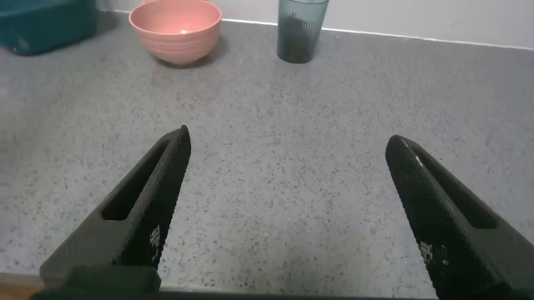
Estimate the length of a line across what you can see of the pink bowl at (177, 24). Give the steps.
Real span ≈ 12.2 cm
Edges: (138, 32), (219, 32)
Span in pixels = 219 - 138 = 81 px
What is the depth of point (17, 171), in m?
0.31
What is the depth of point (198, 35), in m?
0.41
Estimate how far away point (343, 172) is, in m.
0.34
